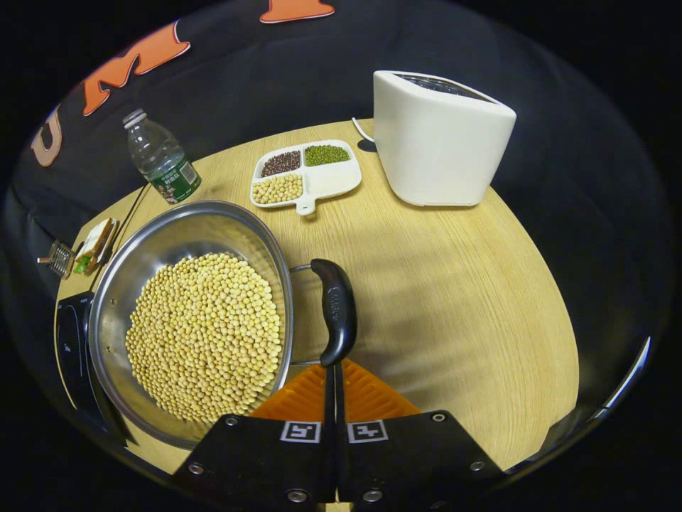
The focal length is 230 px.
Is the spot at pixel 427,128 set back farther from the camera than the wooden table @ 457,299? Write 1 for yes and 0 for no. 0
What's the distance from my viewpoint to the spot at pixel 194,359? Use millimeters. 177
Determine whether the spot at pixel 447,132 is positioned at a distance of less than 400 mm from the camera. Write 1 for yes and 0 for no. 1
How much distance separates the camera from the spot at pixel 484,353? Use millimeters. 165
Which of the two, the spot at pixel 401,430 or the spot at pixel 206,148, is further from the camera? spot at pixel 206,148
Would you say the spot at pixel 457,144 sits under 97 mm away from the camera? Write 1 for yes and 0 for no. 0
